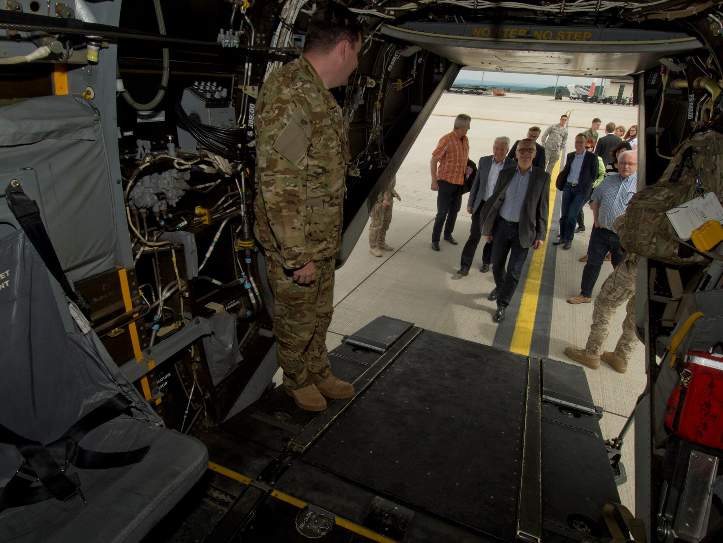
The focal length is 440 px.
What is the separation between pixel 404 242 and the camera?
7054 millimetres

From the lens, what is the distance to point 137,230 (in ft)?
6.75

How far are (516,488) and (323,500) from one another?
906mm

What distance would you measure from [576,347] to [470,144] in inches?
443

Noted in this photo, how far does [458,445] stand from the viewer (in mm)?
2296

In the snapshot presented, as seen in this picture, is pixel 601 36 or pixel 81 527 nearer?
pixel 81 527

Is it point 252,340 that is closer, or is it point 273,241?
point 273,241

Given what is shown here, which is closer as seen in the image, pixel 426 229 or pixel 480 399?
pixel 480 399

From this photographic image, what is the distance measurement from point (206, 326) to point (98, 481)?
1055 mm

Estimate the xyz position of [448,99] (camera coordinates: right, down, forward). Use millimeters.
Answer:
(5946, -11685, 29582)

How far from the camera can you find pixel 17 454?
145 cm

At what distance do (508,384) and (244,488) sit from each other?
6.03 feet

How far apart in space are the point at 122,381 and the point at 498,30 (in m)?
3.07

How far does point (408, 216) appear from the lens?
326 inches

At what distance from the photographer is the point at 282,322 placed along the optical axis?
2.46m

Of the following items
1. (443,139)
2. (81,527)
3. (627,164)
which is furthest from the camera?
(443,139)

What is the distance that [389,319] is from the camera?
3.85 m

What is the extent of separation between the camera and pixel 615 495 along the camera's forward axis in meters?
2.08

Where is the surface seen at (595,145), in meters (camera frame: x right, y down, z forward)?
(4.11, -2.21, 7.48)

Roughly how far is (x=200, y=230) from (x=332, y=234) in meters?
0.72

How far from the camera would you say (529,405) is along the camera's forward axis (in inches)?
108

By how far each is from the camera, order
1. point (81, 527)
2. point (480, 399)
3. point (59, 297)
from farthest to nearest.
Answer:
point (480, 399), point (59, 297), point (81, 527)

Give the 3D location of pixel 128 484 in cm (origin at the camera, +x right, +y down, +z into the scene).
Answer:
(-76, 70, 147)
